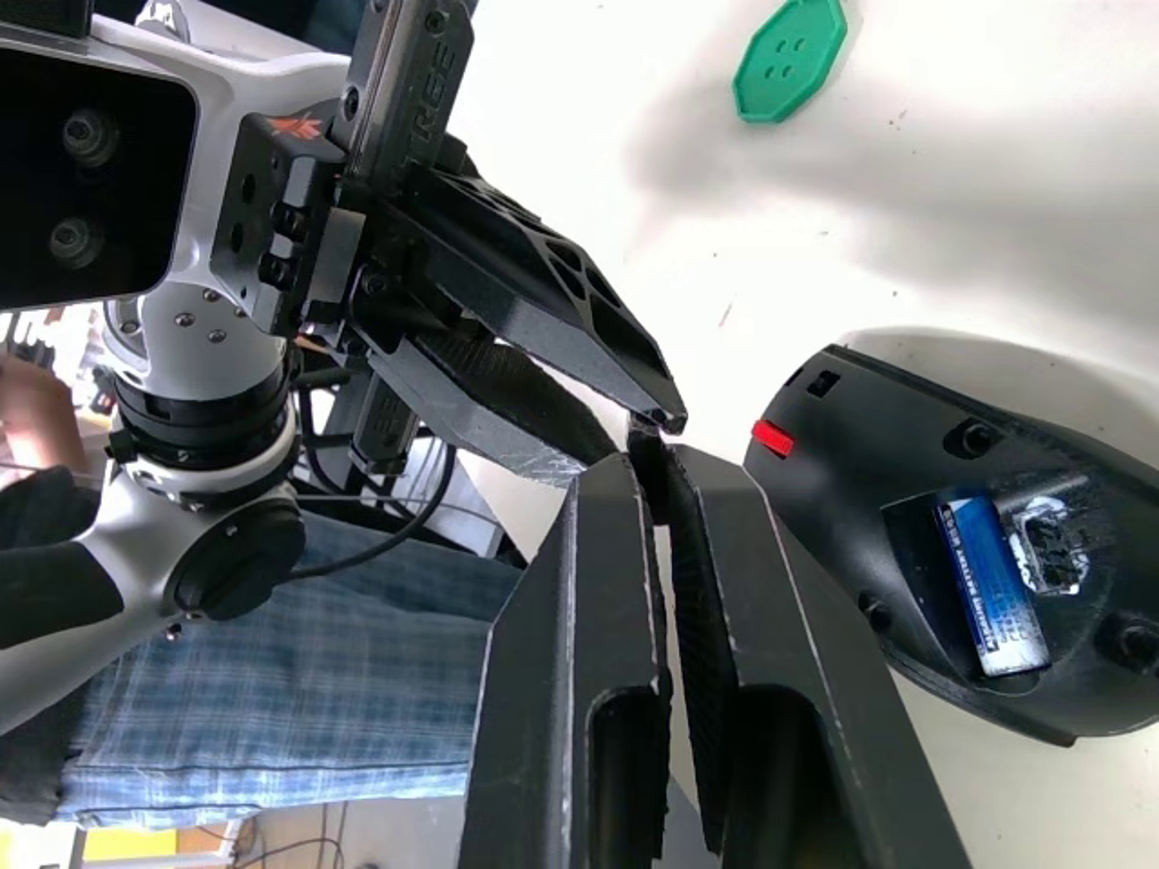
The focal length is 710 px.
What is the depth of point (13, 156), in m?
0.105
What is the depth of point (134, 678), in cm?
57.9
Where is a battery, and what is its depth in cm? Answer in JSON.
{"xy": [991, 583], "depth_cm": 13.8}
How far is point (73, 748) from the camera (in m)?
0.565
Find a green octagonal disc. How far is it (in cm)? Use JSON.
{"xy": [792, 60], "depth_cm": 24.3}
